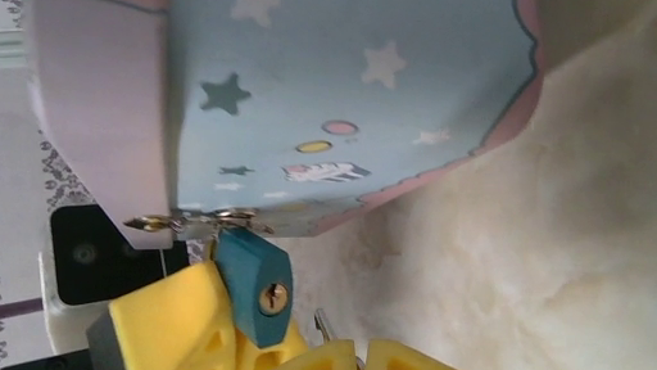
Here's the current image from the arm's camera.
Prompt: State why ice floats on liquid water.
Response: Ice floats because it is less dense than liquid water.

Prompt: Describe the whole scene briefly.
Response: A close-up, sideways-looking view shows a pale blue and pink box-like container decorated with stars and a cartoon character, with a metal latch and a teal padlock beside it. Yellow gripper parts come in from the bottom, and a beige marbled surface fills the right side. A dark-fronted device and patterned decoration are visible at the left.

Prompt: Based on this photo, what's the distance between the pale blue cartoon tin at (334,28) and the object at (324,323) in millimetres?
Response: 265 mm

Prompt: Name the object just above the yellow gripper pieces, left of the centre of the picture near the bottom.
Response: A teal padlock

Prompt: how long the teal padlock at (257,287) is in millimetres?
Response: 32 mm

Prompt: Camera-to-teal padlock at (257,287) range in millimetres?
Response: 122 mm

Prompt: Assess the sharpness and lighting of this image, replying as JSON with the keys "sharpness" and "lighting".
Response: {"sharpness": "somewhat soft", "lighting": "moderate, with shadow at the upper right"}

